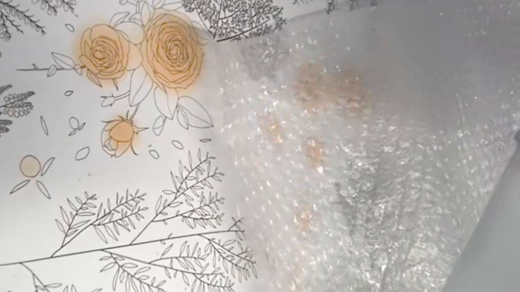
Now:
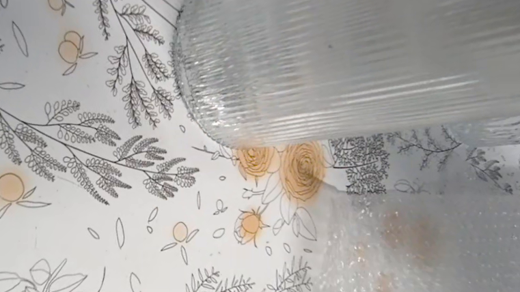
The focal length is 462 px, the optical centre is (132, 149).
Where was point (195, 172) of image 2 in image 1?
[29, 97]
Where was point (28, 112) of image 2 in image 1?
out of view
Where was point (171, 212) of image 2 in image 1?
[10, 148]
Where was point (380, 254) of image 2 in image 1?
[299, 117]
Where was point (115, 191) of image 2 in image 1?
out of view
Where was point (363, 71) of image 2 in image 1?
moved
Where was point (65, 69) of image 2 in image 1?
out of view
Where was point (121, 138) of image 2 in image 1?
out of view
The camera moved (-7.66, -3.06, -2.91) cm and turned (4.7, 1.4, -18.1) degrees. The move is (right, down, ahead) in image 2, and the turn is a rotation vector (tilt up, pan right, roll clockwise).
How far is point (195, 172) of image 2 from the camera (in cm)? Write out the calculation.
Same point in image 1: (29, 97)
Lens distortion: small
With the camera's turn undone = (29, 97) rotated by (-4.7, -1.4, 18.1) degrees = (34, 103)
Disparity in x = 34 - 195 = -161 px
Pixels from centre = 34 - 132 = -98 px
Depth = (focal length · move right - pixels from centre · move ahead) / disparity = (462 · (-7.66) - (-98) · (-2.91)) / (-161) = (-3538.92 - 285.18) / (-161) = -3824.1 / (-161) = 23.8 cm
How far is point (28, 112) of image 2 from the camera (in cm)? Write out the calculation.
Same point in image 1: out of view, so can't triangulate
Estimated depth ≈ 19.1 cm
